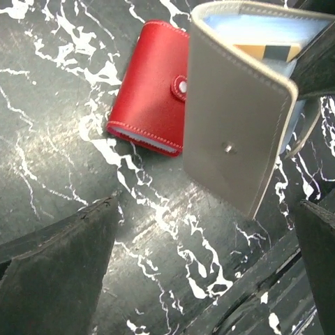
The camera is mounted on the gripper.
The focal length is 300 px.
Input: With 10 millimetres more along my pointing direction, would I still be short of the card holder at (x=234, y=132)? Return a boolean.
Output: true
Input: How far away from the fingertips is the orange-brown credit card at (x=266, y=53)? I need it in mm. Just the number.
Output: 81
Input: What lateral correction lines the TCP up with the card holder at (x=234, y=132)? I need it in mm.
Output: right 14
